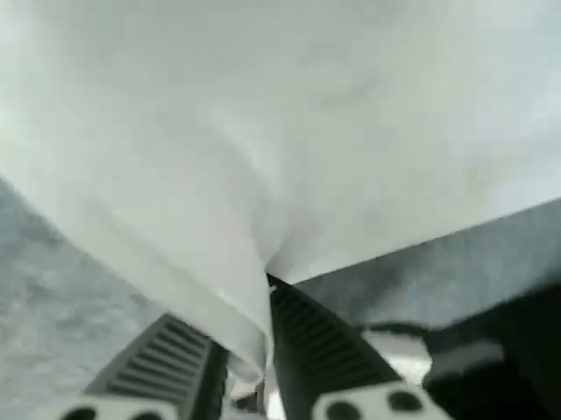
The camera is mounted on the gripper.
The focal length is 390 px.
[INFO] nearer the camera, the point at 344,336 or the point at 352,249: The point at 344,336
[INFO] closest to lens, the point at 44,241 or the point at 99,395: The point at 99,395
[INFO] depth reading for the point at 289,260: 181 mm
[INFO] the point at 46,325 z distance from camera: 166 mm
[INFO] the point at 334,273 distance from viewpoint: 184 mm
